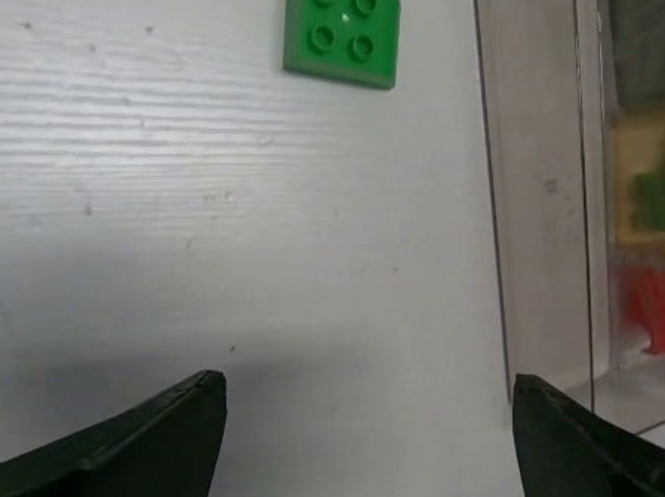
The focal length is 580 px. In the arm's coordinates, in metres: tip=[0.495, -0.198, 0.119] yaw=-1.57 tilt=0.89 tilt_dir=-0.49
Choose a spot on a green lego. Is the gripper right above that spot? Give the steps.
Green lego: at (341, 33)
Where the gripper would land: (251, 332)
Error right in the image ≈ 0.029 m
Error up in the image ≈ 0.113 m
Image right, in the arm's axes = (cos(yaw), sin(yaw)) = (cos(-1.57), sin(-1.57)) = (0.001, -1.000)
Image up, in the arm's axes = (-sin(yaw), cos(yaw)) = (1.000, 0.001)
Move = error right * image right + error up * image up = 0.029 * (0.001, -1.000) + 0.113 * (1.000, 0.001) = (0.113, -0.029) m
Goal = tip + move = (0.495, -0.198) + (0.113, -0.029) = (0.608, -0.227) m
Length of the move = sqrt(0.113^2 + (-0.029)^2) = 0.117 m
Lined up (within 0.02 m)? 0.117 >= 0.02, so no
